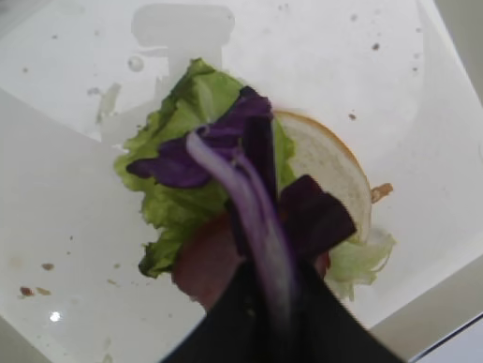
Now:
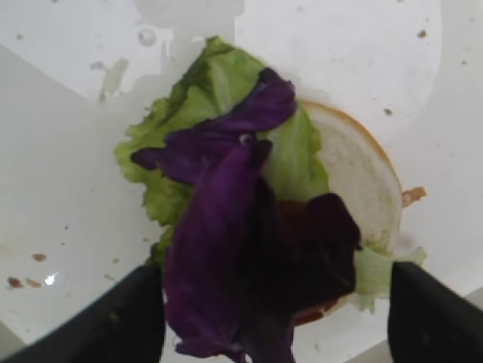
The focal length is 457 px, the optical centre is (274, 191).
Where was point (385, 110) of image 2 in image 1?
[349, 115]
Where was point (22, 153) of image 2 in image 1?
[31, 172]
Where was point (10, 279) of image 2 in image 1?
[22, 289]
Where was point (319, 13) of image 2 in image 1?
[284, 35]
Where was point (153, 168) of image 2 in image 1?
[148, 176]
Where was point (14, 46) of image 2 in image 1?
[21, 79]
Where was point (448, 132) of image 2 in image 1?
[408, 132]
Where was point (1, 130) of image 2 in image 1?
[11, 153]
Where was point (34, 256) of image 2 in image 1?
[43, 266]
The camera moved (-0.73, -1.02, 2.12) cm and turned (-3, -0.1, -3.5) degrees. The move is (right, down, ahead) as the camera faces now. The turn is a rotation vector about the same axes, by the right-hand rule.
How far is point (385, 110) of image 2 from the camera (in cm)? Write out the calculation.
Same point in image 1: (349, 115)
Lens distortion: small
Corrected for the turn = (349, 115) rotated by (3, 0.1, 3.5) degrees = (356, 95)
Shift in x = 356 - 385 = -29 px
Pixels from centre = 356 - 274 = 82 px
Depth = (focal length * move right - pixels from centre * move ahead) / shift = (457 * (-0.73) - 82 * 2.12) / (-29) = (-333.61 - 173.84) / (-29) = -507.45 / (-29) = 17.5 cm
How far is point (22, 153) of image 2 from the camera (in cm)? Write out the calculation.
Same point in image 1: (31, 172)
Lens distortion: small
Corrected for the turn = (31, 172) rotated by (3, 0.1, 3.5) degrees = (33, 133)
Shift in y = 133 - 153 = -20 px
Pixels from centre = 133 - 191 = -58 px
Depth = (focal length * move down - pixels from centre * move ahead) / shift = (457 * (-1.02) - (-58) * 2.12) / (-20) = (-466.14 - (-122.96)) / (-20) = -343.18 / (-20) = 17.2 cm
